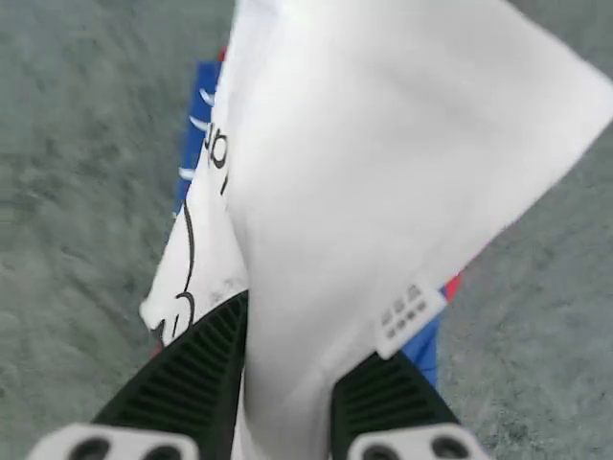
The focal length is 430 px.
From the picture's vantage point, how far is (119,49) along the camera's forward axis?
23.9 centimetres

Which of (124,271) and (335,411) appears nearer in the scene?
(335,411)

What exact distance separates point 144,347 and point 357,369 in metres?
0.195

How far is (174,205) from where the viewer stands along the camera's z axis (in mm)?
249

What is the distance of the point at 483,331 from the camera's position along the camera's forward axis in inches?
11.17

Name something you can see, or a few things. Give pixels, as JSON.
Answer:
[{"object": "white fabric shirt", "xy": [383, 172]}]

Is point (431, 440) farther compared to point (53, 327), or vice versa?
point (53, 327)

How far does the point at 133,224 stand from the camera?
0.247m

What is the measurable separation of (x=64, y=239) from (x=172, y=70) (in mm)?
112

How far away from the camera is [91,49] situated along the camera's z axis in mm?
237

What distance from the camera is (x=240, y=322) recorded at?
112 millimetres

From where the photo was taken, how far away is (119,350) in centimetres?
25.3

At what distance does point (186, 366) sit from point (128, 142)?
0.186m

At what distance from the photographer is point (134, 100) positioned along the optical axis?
0.242m

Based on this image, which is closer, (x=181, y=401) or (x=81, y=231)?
(x=181, y=401)

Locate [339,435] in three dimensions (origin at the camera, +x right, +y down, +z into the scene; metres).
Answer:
(0.004, 0.038, 0.080)

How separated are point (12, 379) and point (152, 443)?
0.235 meters

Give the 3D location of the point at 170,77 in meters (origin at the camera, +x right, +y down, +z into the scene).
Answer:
(-0.082, -0.086, 0.243)
